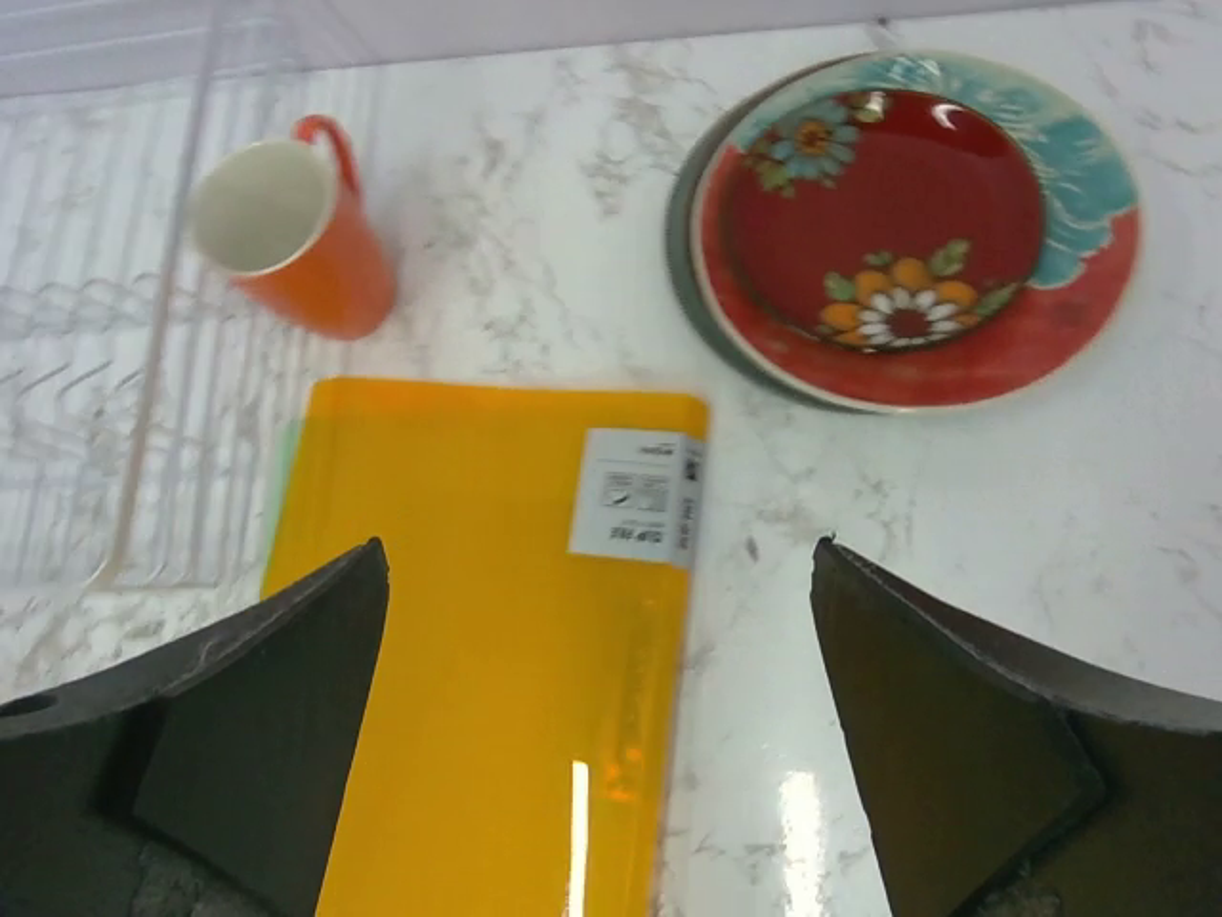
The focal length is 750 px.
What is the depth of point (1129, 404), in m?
0.383
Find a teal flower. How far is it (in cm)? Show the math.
Location: (816, 142)
Edges: (787, 169), (846, 110)
Span in the image = √((846 − 787)² + (169 − 110)²) = 83 px
Actual span ≈ 4.9 cm
Depth = focal length × actual span / span in the image = 750 × 4.9 / 83 = 44.3 cm
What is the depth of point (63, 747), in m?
0.062
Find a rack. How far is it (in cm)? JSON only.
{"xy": [149, 390], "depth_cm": 48.1}
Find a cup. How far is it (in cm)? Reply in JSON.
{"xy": [277, 220], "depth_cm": 42.5}
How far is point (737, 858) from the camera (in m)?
0.353
